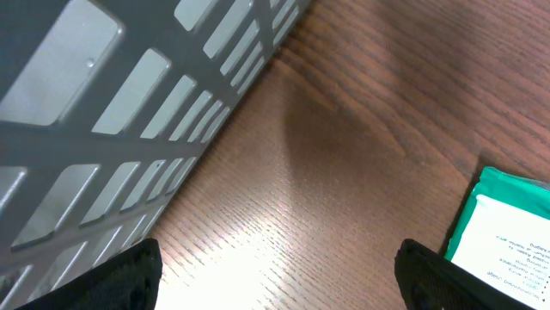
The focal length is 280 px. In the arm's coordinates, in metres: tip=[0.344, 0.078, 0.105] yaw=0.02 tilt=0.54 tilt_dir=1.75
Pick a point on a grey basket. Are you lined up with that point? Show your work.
Grey basket: at (79, 137)
Going straight down, the gripper lands at: (290, 212)
Error right in the image ~ -0.058 m
Error up in the image ~ 0.038 m
Image right, in the arm's axes = (cos(yaw), sin(yaw)) = (cos(0.02), sin(0.02)) = (1.000, 0.020)
Image up, in the arm's axes = (-sin(yaw), cos(yaw)) = (-0.020, 1.000)
Move = error right * image right + error up * image up = -0.058 * (1.000, 0.020) + 0.038 * (-0.020, 1.000) = (-0.059, 0.037) m
New position = tip + move = (0.344, 0.078) + (-0.059, 0.037) = (0.285, 0.115) m
Length of the move = sqrt((-0.059)**2 + 0.037**2) = 0.070 m
Lined up (within 0.02 m)? 0.070 >= 0.02, so no
